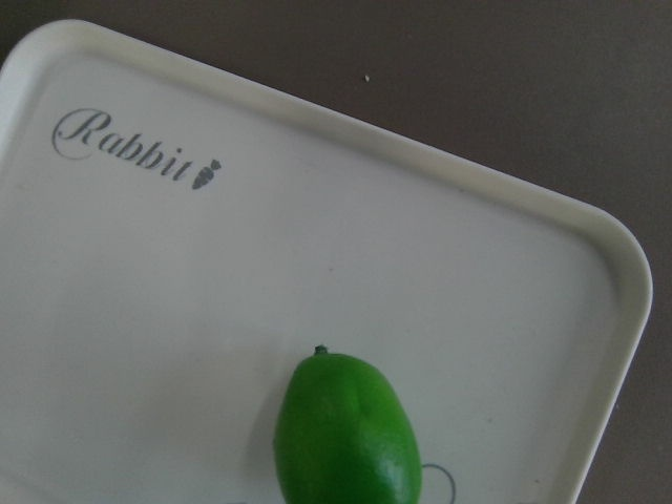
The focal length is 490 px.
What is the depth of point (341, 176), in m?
0.22
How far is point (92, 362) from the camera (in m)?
0.23
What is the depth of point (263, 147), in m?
0.23
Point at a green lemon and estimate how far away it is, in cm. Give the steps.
Pixel: (343, 443)
Edges: (276, 424), (410, 424)
Span in pixels = 410 − 276 = 134 px
Real span ≈ 4.8 cm
Depth = focal length × real span / span in pixels = 490 × 4.8 / 134 = 17.6 cm
